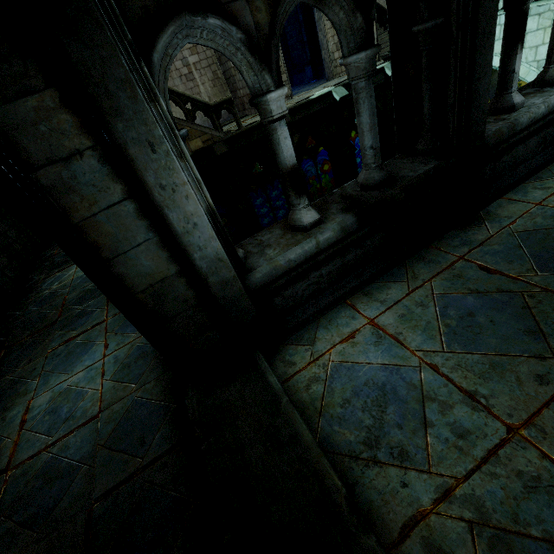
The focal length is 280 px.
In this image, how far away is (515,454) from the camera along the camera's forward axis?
177cm

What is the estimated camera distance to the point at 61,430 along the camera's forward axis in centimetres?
307

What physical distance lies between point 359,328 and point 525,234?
2249 millimetres

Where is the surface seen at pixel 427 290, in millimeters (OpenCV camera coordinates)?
(1634, 146, 3014)

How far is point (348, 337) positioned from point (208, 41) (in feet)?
9.05

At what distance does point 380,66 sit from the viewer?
1354 cm

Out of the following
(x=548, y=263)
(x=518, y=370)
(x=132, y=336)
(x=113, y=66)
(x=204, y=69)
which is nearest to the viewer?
(x=113, y=66)

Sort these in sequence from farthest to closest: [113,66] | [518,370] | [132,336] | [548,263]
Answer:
[132,336], [548,263], [518,370], [113,66]

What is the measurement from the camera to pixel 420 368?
239 centimetres

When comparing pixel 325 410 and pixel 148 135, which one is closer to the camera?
pixel 148 135

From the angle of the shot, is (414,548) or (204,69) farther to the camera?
(204,69)

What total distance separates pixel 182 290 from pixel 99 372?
90.1 inches

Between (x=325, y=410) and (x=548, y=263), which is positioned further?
(x=548, y=263)

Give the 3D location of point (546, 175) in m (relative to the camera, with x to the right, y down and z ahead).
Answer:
(3.79, -1.43, 3.90)

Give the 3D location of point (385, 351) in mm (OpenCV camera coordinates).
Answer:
(1027, 700, 2619)

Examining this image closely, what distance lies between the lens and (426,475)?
1832 millimetres

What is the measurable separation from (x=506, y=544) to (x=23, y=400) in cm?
512

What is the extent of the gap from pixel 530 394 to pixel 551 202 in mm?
2795

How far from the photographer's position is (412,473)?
6.11ft

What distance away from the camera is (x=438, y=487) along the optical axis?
69.6 inches

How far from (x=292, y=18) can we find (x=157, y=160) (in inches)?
917

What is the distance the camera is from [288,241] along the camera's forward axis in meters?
2.85

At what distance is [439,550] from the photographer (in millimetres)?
1566
